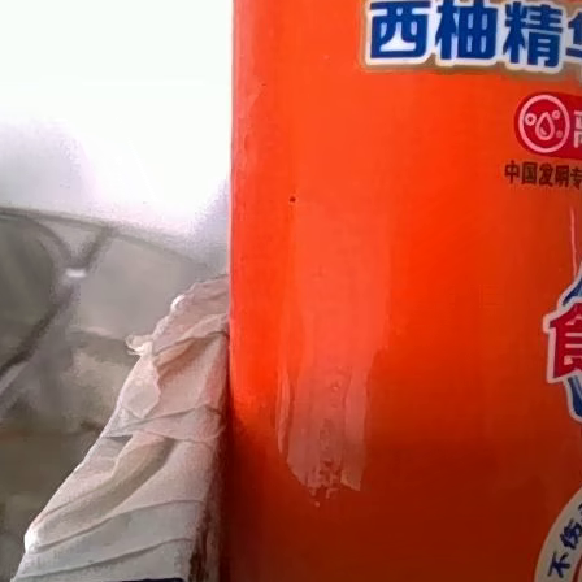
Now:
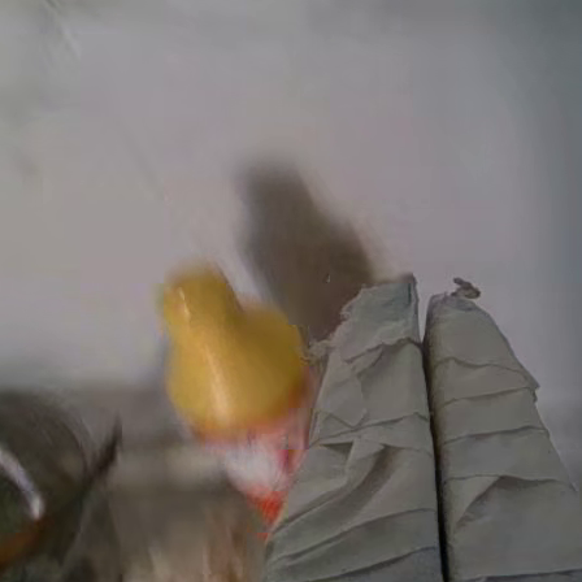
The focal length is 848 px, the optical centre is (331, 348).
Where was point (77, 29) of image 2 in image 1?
out of view
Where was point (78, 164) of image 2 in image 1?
out of view
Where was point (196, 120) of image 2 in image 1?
out of view
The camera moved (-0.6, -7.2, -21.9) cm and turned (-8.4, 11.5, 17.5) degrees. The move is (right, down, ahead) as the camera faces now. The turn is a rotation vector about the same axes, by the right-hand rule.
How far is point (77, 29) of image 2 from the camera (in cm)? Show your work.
Match in image 1: out of view, so can't triangulate
Depth ≈ 30.7 cm
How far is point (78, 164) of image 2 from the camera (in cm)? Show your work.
Match in image 1: out of view, so can't triangulate
Depth ≈ 35.4 cm
